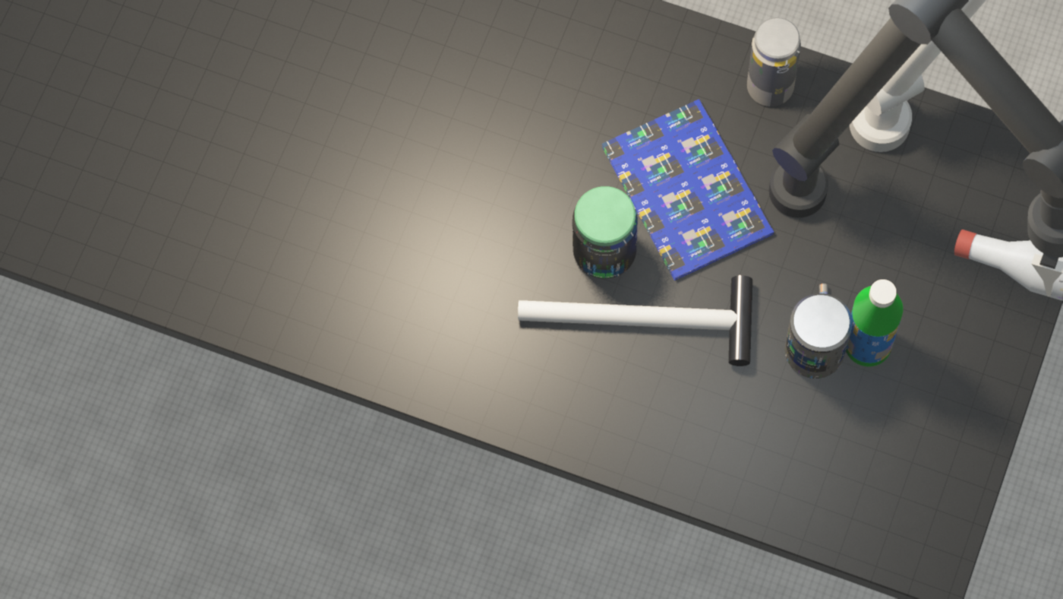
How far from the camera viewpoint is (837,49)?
14.502 ft

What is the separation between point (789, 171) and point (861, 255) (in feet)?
0.55

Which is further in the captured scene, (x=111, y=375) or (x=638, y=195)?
(x=111, y=375)

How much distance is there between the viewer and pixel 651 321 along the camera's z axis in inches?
129.52

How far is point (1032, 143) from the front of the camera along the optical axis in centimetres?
271.4

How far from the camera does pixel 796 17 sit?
14.574 ft

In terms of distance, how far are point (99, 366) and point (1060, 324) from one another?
1.53 metres

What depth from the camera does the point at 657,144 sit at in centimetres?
338.5

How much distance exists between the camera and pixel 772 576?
161.88 inches

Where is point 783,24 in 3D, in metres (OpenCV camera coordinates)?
(0.312, -0.339, 3.290)

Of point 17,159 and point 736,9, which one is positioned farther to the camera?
point 736,9

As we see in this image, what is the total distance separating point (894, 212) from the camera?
3.36 metres

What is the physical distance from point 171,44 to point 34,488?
1.01 metres

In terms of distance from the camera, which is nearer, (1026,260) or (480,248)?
(1026,260)

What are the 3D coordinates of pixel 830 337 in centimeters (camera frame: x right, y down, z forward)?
(35.7, 4.5, 318.4)

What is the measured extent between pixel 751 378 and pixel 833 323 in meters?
0.15

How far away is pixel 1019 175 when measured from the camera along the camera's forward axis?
337.0 centimetres
